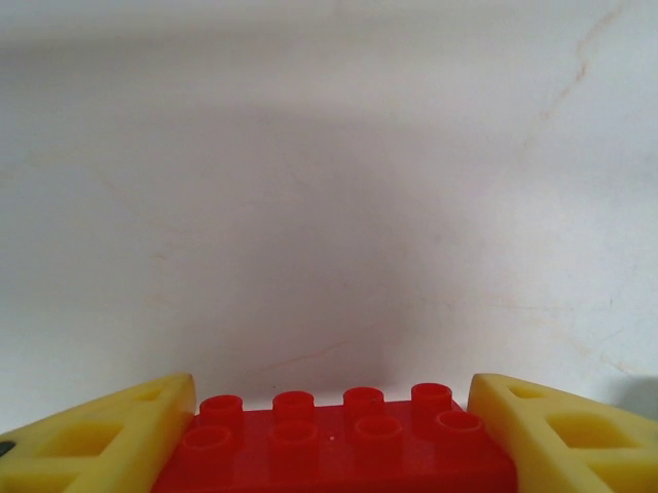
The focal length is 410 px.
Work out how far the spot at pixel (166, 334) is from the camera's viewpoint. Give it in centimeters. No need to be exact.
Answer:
Estimated at 11 centimeters.
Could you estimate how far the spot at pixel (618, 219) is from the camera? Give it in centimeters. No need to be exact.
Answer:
Roughly 13 centimeters from the viewpoint.
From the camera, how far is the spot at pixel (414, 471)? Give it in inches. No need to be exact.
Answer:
It's about 3 inches away.
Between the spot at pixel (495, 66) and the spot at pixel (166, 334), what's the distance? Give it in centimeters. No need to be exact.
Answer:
Best guess: 13 centimeters.
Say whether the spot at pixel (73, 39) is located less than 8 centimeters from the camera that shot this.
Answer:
Nope.
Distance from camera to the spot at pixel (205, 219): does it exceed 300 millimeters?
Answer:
Nope.
